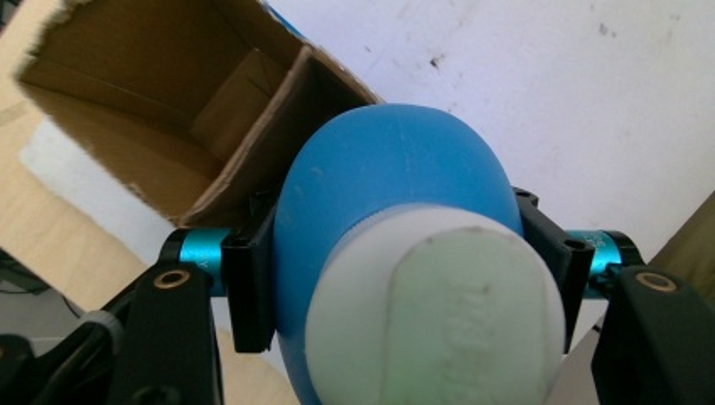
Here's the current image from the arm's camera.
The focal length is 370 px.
When the spot at pixel column 629, row 54 and the spot at pixel column 299, row 110 are compared by camera distance, the farther is the spot at pixel column 629, row 54.
When the spot at pixel column 606, row 247 and the spot at pixel column 2, row 140 are compared by camera distance, the farther is the spot at pixel column 2, row 140.
When the spot at pixel column 213, row 95 and the spot at pixel column 171, row 167 are compared by camera distance, the farther is the spot at pixel column 213, row 95.
The distance from the camera to the spot at pixel column 26, row 132 is 0.345m.
The spot at pixel column 299, row 110 lies at a distance from the spot at pixel column 171, row 167 of about 0.083m.
